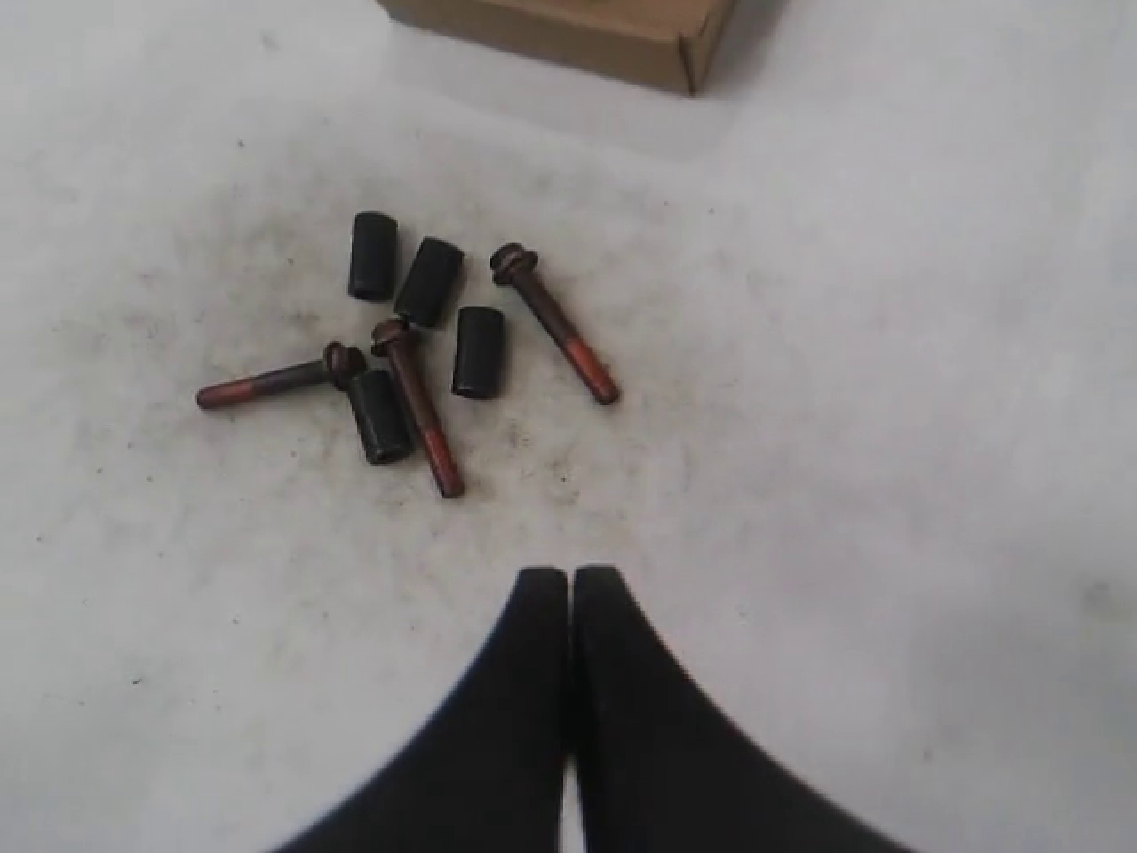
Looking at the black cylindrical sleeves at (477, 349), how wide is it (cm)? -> 2.1 centimeters
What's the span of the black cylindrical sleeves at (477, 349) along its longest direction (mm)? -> 35 millimeters
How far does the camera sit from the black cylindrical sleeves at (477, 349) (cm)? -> 33.1 centimeters
